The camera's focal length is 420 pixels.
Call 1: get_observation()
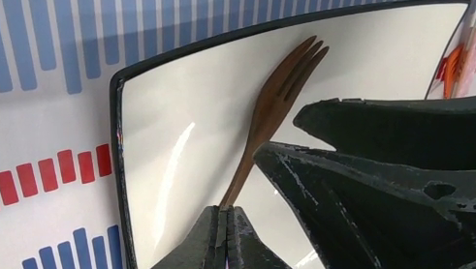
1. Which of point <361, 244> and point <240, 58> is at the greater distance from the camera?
point <240, 58>
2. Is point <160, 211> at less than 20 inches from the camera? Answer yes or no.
yes
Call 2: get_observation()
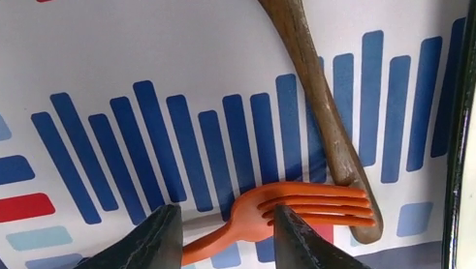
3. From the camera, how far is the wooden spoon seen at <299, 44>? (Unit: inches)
approx. 4.5 inches
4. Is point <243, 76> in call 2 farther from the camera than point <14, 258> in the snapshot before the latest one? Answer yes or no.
no
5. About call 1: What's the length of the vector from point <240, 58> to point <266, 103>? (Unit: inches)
approx. 1.2 inches
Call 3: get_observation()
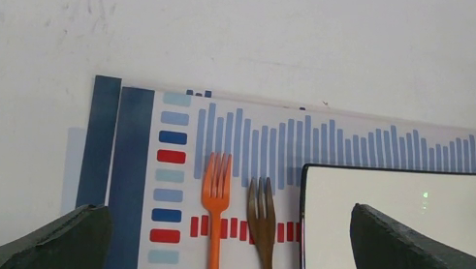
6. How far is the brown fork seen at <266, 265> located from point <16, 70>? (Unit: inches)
approx. 10.3 inches
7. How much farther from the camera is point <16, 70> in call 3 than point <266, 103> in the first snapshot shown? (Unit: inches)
3.9 inches
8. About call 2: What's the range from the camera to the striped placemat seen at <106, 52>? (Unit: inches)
approx. 4.6 inches
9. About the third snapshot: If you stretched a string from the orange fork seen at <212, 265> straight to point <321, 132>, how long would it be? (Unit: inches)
approx. 6.3 inches
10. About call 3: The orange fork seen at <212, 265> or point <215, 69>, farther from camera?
point <215, 69>
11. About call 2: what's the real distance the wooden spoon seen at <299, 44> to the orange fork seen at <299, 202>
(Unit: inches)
approx. 2.2 inches
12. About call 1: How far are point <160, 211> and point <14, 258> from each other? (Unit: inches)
approx. 2.9 inches
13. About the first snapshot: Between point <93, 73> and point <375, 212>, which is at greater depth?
point <93, 73>
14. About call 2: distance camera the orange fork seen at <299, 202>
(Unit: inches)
approx. 5.7 inches
